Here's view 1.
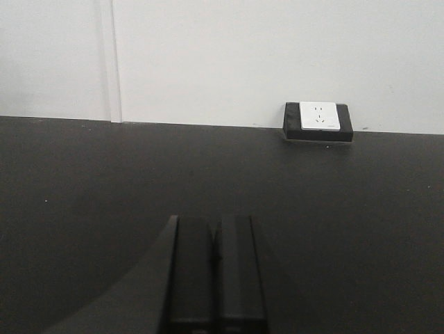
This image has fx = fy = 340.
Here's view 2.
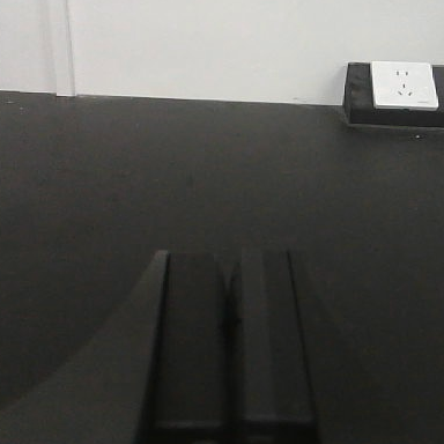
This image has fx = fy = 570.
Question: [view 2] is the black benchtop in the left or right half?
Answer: left

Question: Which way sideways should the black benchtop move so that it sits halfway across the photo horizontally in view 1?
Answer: left

